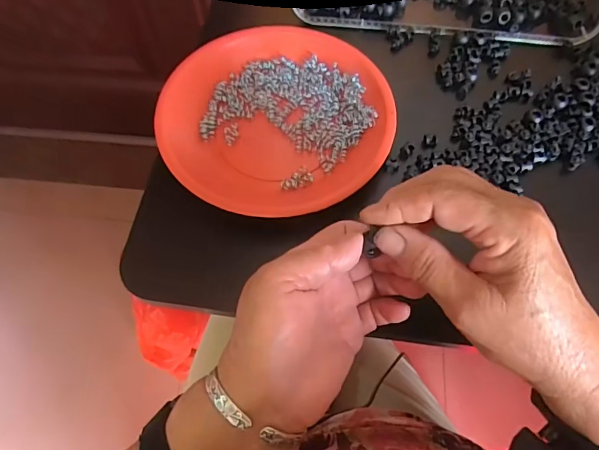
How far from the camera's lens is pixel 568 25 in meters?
0.427

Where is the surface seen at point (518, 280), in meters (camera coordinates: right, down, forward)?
(0.100, 0.025, 0.199)

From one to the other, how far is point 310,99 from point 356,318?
21.0 cm

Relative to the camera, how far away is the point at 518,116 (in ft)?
1.267

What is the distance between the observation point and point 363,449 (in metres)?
0.326

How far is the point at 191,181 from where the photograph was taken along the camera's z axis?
0.341 metres

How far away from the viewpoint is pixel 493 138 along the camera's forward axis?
37.5cm

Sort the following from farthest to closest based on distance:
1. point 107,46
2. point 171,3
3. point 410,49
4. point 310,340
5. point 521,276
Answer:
1. point 107,46
2. point 171,3
3. point 410,49
4. point 310,340
5. point 521,276

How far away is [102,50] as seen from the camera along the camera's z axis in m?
1.011

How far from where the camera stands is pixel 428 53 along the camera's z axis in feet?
1.421

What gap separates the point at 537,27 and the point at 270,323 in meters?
0.424

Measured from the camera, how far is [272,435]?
0.214m

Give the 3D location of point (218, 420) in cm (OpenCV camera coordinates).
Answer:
(-4.0, 9.5, 21.4)

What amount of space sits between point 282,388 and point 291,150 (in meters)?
0.214

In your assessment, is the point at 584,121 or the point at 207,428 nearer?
the point at 207,428

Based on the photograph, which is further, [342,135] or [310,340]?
[342,135]

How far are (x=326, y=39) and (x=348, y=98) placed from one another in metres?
0.064

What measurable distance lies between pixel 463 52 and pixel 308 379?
346 mm

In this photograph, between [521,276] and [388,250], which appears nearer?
[521,276]

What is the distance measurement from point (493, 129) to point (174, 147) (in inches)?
10.69

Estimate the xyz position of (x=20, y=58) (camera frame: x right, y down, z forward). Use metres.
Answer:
(-0.683, -0.406, 1.070)

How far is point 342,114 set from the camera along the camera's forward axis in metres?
0.385

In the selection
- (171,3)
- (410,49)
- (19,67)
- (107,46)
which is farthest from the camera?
(19,67)
